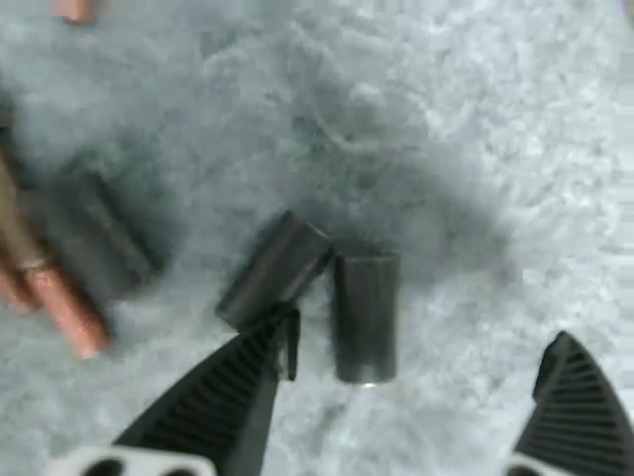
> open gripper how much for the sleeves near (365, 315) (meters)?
0.018 meters
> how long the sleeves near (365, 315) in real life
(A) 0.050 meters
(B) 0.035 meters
B
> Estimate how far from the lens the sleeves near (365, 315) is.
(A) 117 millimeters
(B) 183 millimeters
A
